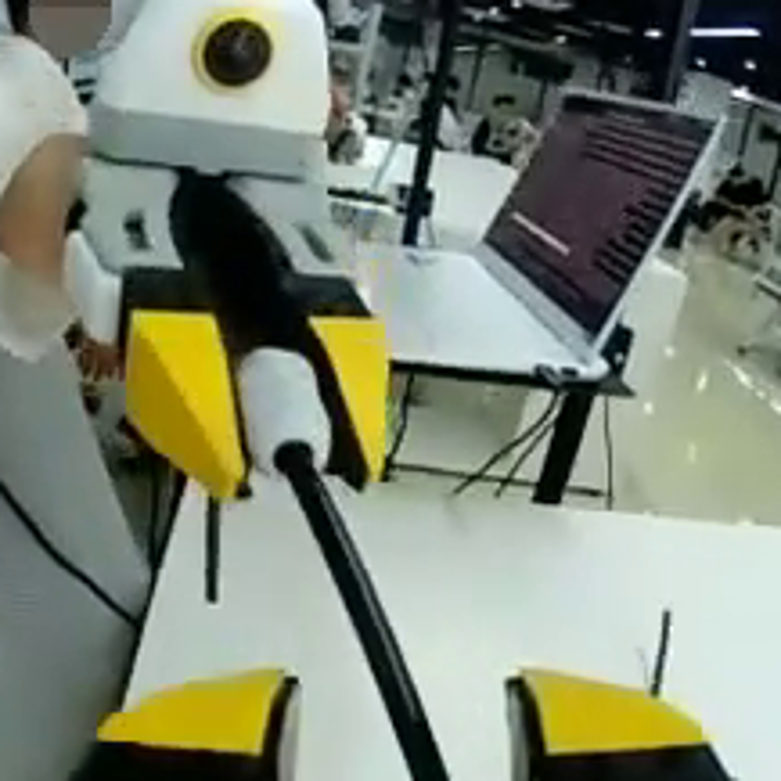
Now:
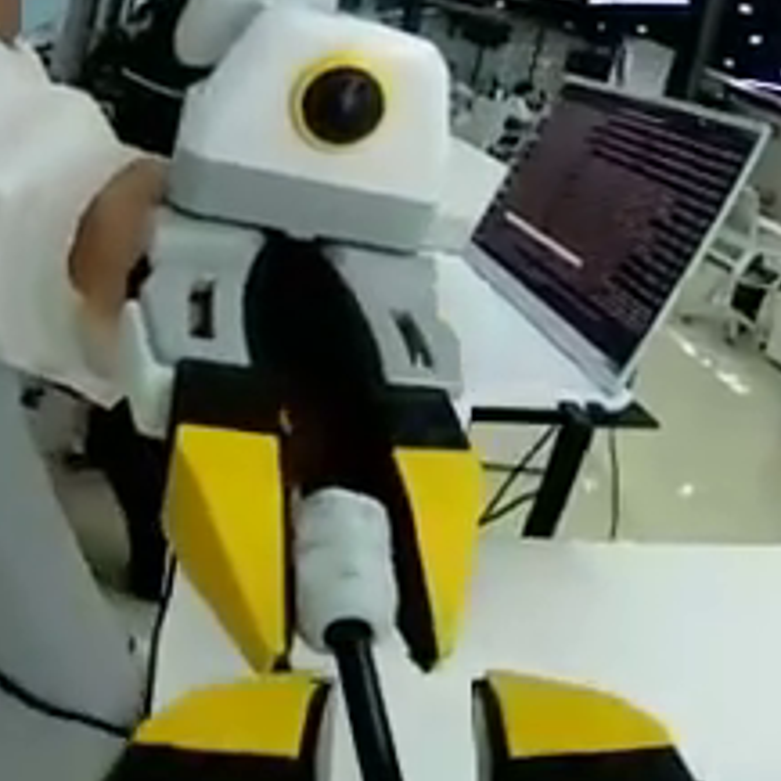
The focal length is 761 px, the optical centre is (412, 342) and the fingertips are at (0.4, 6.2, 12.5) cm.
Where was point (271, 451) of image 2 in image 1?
[211, 326]
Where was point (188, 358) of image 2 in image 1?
[132, 266]
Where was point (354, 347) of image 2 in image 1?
[265, 251]
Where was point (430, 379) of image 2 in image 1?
[333, 270]
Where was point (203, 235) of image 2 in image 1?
[128, 176]
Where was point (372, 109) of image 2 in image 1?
[261, 56]
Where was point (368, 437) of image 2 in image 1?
[287, 316]
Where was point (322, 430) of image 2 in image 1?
[246, 315]
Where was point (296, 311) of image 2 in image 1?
[214, 227]
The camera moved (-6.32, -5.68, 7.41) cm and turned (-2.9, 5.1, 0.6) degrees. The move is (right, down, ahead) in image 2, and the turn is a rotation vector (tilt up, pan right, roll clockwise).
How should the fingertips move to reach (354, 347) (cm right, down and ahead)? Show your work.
Same point in image 1: (265, 251)
Lens distortion: small
With the camera's turn undone = (265, 251) rotated by (2.9, -5.1, -0.6) degrees = (191, 211)
Parallax in x = 191 − 354 = -163 px
Pixels from centre = 191 − 412 = -221 px
Depth = (focal length × move right − pixels from centre × move ahead) / parallax = (761 × (-6.32) − (-221) × 7.41) / (-163) = (-4809.52 − (-1637.61)) / (-163) = -3171.91 / (-163) = 19.5 cm
Right of the camera = (x − centre x) × depth / focal length = (354 − 412) × 19.5 / 761 = -1.5 cm
Down from the camera = (y − centre y) × depth / focal length = (347 − 342) × 19.5 / 761 = 0.1 cm
Offset = (right, down, depth) − fingertips = (-1.5, 0.1, 19.5) − (0.4, 6.2, 12.5) = (-1.9, -6.1, 7.0) cm
Would closing now pinch that exact spot? no
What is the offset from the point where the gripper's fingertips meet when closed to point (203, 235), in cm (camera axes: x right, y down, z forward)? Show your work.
Same point in image 1: (128, 176)
Lens distortion: too large to triangulate
Estimated depth ≈ 20.4 cm
Right of the camera ≈ -5.8 cm
Down from the camera ≈ -3.0 cm
Offset = (right, down, depth) − fingertips = (-5.8, -3.0, 20.4) − (0.4, 6.2, 12.5) = (-6.2, -9.2, 7.9) cm
Would closing now pinch that exact spot? no
